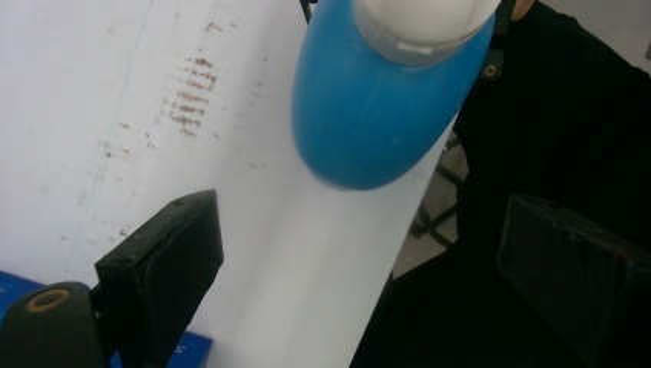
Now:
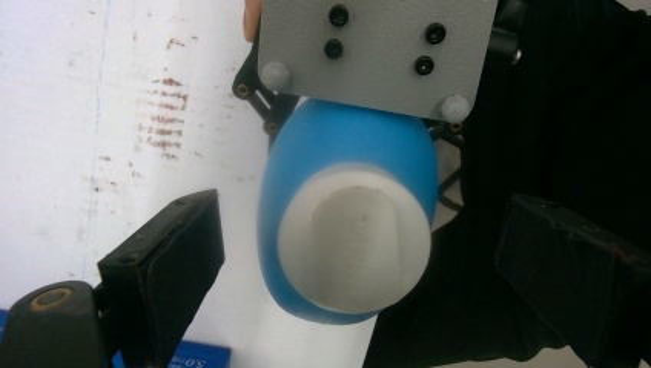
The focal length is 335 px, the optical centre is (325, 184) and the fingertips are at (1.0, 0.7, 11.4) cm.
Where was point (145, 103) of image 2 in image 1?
[174, 78]
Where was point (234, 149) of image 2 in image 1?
[252, 135]
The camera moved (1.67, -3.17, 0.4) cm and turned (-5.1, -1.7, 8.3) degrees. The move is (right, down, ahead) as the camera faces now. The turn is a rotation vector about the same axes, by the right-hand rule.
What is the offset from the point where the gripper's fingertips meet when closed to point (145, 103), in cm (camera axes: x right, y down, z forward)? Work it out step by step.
In image 1: (174, 78)
Lens distortion: small
With the camera's turn undone = (174, 78) rotated by (5.1, 1.7, -8.3) degrees = (165, 69)
Shift in y = 69 − 103 = -34 px
Pixels from centre = 69 − 184 = -115 px
Depth = (focal length × move down − pixels from centre × move ahead) ÷ shift = (335 × (-3.17) − (-115) × 0.4) ÷ (-34) = (-1061.95 − (-46)) ÷ (-34) = -1015.95 ÷ (-34) = 29.9 cm
Right of the camera ≈ -16.3 cm
Down from the camera ≈ -7.2 cm
From the fingertips = (right, down, depth) − fingertips = (-16.3, -7.2, 29.9) − (1.0, 0.7, 11.4) = (-17.3, -7.9, 18.5) cm
Is that point where the fingertips would close? no
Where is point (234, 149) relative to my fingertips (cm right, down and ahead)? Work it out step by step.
In image 1: (252, 135)
Lens distortion: small
With the camera's turn undone = (252, 135) rotated by (5.1, 1.7, -8.3) degrees = (253, 115)
Shift in y = 115 − 149 = -34 px
Pixels from centre = 115 − 184 = -69 px
Depth = (focal length × move down − pixels from centre × move ahead) ÷ shift = (335 × (-3.17) − (-69) × 0.4) ÷ (-34) = (-1061.95 − (-27.6)) ÷ (-34) = -1034.35 ÷ (-34) = 30.4 cm
Right of the camera = (x − centre x) × depth ÷ focal length = (234 − 325) × 30.4 ÷ 335 = -8.3 cm
Down from the camera = (y − centre y) × depth ÷ focal length = (149 − 184) × 30.4 ÷ 335 = -3.2 cm
From the fingertips = (right, down, depth) − fingertips = (-8.3, -3.2, 30.4) − (1.0, 0.7, 11.4) = (-9.3, -3.9, 19.0) cm
Is that point where the fingertips would close? no
